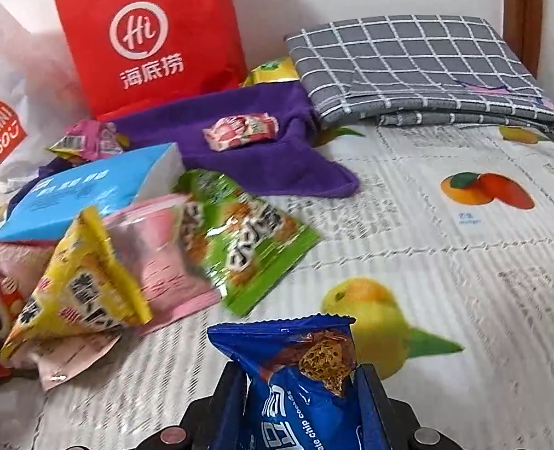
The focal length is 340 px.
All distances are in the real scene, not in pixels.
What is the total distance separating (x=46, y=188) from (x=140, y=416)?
20.2cm

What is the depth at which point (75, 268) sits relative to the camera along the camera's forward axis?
0.494ft

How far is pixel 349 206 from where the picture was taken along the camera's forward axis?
9.20 inches

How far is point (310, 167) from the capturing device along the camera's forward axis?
24.4cm

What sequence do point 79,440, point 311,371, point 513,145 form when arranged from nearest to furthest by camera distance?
point 311,371 → point 79,440 → point 513,145

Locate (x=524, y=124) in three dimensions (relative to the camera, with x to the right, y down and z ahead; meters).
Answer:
(0.305, -0.145, 0.332)

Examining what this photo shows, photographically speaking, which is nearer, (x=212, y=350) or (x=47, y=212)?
(x=212, y=350)

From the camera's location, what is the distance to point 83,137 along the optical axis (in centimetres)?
34.1

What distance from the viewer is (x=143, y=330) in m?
0.17

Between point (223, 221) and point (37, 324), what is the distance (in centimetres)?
11.5

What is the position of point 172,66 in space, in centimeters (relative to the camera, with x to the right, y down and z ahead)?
(-14.0, -21.7, 40.6)

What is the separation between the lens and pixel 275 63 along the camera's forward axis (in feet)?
1.44

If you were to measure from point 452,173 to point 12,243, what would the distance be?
32.0cm

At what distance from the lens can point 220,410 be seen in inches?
3.00

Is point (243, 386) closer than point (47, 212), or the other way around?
point (243, 386)

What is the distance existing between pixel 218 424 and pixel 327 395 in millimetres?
35

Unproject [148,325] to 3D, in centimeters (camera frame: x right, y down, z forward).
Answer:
(-7.3, 5.4, 17.4)

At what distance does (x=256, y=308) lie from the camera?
0.577 ft

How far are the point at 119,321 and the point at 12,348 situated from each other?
6.4 cm

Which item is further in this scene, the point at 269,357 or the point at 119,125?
the point at 119,125

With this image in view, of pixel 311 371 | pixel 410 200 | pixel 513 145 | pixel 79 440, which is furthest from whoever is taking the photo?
pixel 513 145

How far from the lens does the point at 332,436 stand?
0.08 metres

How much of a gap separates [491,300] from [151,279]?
0.603ft
